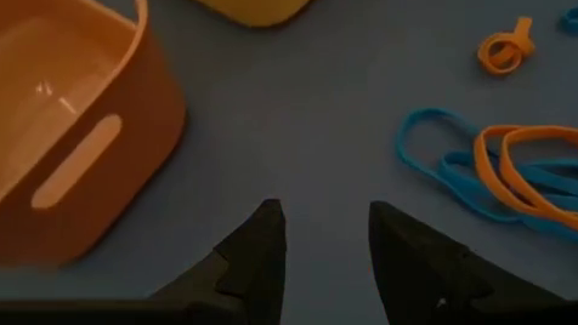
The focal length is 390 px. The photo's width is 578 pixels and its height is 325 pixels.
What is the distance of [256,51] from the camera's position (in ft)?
0.791

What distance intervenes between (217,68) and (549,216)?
189 millimetres

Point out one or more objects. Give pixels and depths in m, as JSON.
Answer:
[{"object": "orange basket", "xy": [11, 138], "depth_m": 0.246}, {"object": "blue mat", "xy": [302, 101], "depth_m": 0.221}]

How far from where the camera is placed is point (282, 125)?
0.217 meters

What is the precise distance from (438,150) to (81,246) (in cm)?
18.5

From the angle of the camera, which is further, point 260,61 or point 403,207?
point 260,61

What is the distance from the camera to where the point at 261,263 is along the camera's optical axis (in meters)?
0.071

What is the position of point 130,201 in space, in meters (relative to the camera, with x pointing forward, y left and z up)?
(0.214, 0.086, -0.021)

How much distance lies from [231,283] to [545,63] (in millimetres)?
214

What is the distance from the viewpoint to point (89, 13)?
0.729 ft

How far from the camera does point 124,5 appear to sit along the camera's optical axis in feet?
0.922

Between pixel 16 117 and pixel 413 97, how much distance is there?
0.247 metres

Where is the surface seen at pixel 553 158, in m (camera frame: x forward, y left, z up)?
(0.181, -0.124, 0.002)

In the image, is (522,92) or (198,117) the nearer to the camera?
(522,92)

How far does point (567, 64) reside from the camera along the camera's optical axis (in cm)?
20.0

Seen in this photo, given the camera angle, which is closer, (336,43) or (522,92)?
(522,92)

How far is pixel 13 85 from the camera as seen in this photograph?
0.868ft

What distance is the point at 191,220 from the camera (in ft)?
0.670
